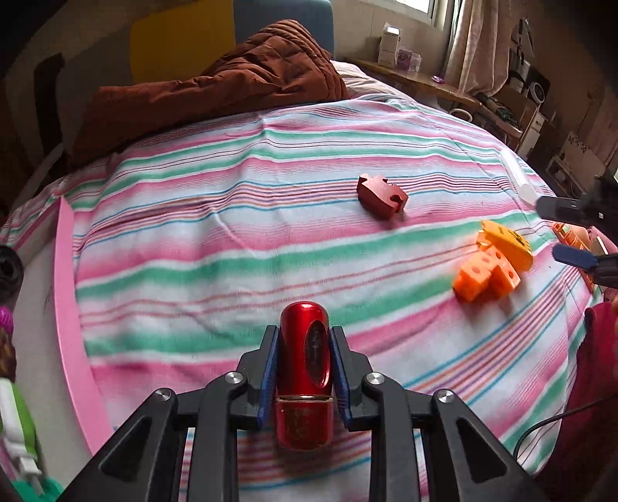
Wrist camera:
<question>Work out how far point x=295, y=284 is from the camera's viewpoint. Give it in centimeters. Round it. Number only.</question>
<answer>15</answer>
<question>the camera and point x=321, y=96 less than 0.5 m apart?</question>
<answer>Yep.</answer>
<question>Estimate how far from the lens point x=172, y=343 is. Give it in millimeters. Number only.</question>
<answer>116</answer>
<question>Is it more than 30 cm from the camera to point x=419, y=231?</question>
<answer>Nope.</answer>
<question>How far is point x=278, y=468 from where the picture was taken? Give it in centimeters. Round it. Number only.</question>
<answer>8</answer>
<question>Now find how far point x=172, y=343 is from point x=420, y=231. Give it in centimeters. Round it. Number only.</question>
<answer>20</answer>
